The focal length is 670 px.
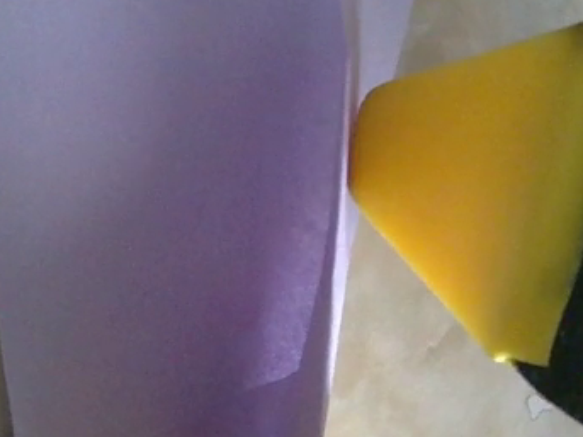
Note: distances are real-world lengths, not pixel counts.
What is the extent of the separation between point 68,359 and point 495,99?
2.26 inches

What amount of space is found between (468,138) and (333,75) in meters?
0.049

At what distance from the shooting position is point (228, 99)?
0.099 m

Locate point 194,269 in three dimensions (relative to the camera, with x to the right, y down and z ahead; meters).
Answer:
(-0.014, 0.007, 0.094)

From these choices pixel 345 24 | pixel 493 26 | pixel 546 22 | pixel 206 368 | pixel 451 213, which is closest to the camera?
pixel 451 213

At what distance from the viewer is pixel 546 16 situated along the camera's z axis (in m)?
0.188

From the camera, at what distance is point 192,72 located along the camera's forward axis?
95 mm

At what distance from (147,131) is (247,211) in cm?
2.1

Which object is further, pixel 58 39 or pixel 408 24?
pixel 408 24

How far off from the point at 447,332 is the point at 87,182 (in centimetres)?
9.2

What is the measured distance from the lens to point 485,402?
0.517 feet

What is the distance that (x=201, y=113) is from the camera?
9.5cm

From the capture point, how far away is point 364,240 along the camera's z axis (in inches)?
4.96

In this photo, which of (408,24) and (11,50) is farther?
(408,24)

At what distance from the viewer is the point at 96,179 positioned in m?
0.084

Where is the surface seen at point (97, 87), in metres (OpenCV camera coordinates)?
(-0.024, -0.016, 0.084)

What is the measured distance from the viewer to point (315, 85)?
0.114 m

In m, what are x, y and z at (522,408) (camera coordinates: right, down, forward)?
(0.059, 0.049, 0.172)

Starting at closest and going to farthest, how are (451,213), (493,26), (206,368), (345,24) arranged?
(451,213)
(206,368)
(345,24)
(493,26)

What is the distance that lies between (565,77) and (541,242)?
15 mm

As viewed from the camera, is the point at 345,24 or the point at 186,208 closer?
the point at 186,208

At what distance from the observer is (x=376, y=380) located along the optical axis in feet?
0.417
